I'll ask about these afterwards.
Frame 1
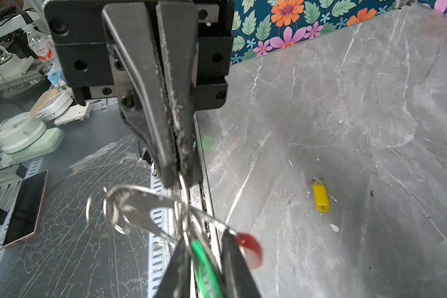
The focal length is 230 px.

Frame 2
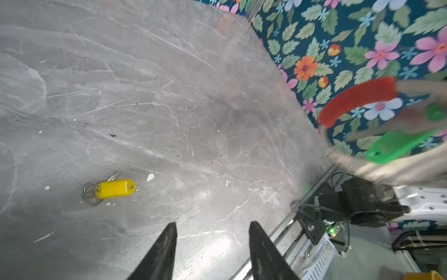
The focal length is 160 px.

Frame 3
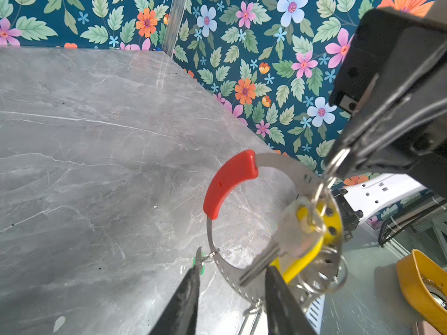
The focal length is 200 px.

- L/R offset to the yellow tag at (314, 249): Right: 1.4 inches.
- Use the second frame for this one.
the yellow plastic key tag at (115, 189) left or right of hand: Left.
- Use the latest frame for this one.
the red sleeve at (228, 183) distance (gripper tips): 2.1 inches.
